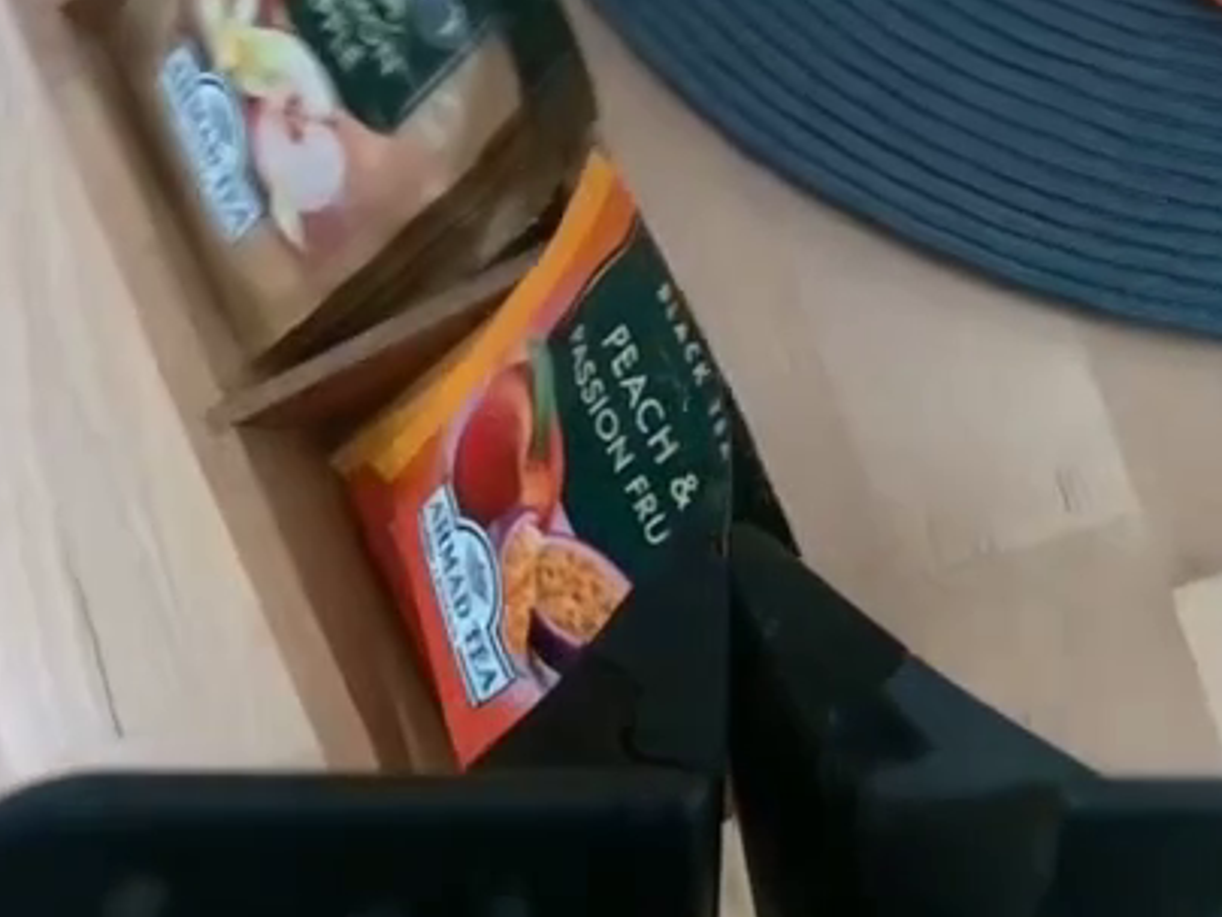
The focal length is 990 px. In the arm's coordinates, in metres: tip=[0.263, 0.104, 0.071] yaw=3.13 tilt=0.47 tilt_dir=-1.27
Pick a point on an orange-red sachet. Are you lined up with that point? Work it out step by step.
Orange-red sachet: pixel (545, 470)
Where the gripper would land: (755, 558)
Gap right in the picture ≈ -0.025 m
Gap up in the picture ≈ 0.014 m
Picture right, in the arm's axes = (cos(yaw), sin(yaw)) = (cos(3.13), sin(3.13)) = (-1.000, 0.012)
Picture up, in the arm's axes = (-sin(yaw), cos(yaw)) = (-0.012, -1.000)
Move = gap right × picture right + gap up × picture up = -0.025 × (-1.000, 0.012) + 0.014 × (-0.012, -1.000) = (0.025, -0.014) m
New position = tip + move = (0.263, 0.104) + (0.025, -0.014) = (0.288, 0.090) m
Length of the move = √(0.025² + (-0.014)²) = 0.029 m
Lined up (within 0.02 m)? 0.029 ≥ 0.02, so no
